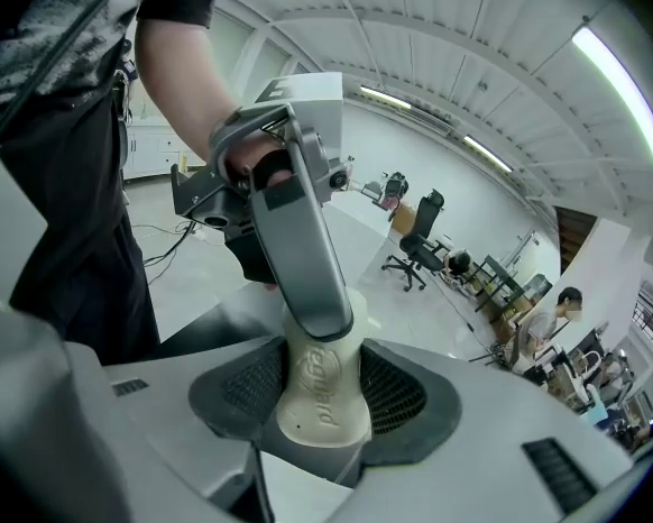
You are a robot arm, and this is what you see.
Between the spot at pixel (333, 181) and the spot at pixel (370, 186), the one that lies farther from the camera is the spot at pixel (370, 186).
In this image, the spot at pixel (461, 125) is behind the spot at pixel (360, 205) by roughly 1.6 feet.
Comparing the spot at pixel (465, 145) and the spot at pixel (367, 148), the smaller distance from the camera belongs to the spot at pixel (465, 145).
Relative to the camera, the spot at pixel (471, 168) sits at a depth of 10.9 feet.
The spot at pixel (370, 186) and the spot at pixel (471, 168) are 9.3 feet apart.
